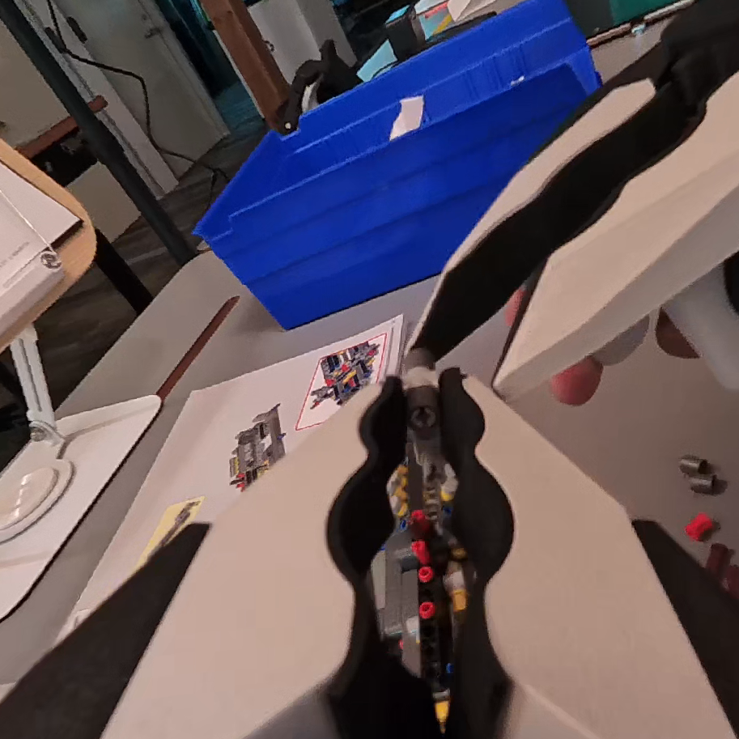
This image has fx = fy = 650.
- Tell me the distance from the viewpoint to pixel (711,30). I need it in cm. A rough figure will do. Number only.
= 17
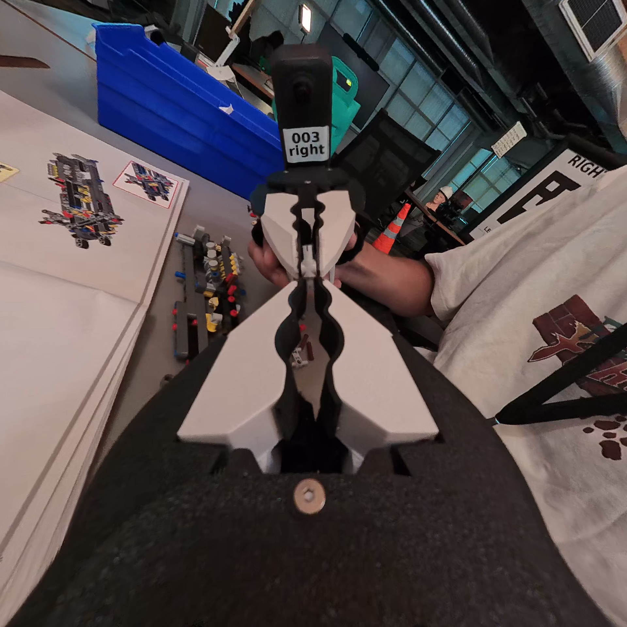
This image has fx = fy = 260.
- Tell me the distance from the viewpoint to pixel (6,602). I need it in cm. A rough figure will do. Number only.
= 10
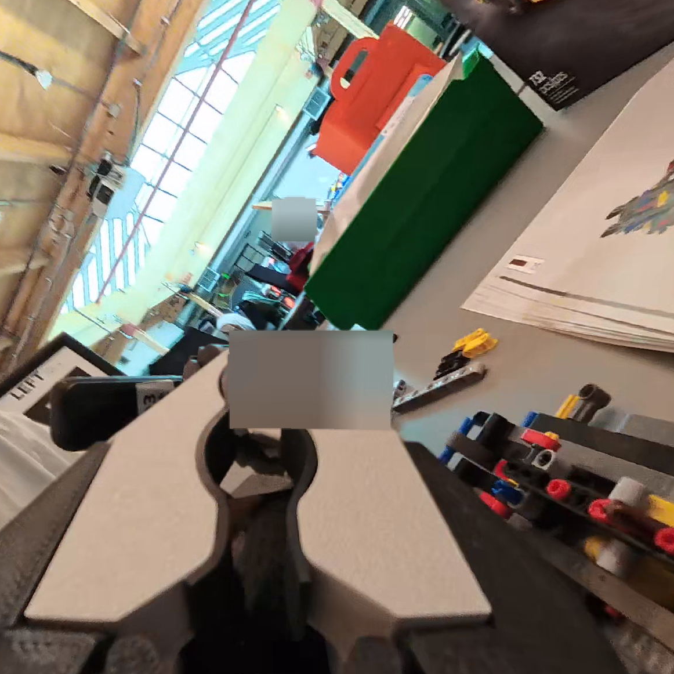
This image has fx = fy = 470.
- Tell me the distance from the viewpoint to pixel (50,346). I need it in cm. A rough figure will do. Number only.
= 84
